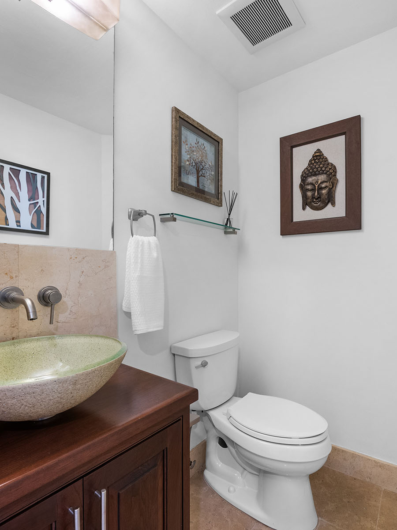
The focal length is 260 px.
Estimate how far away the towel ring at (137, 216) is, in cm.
119.0
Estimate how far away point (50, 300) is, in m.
0.877
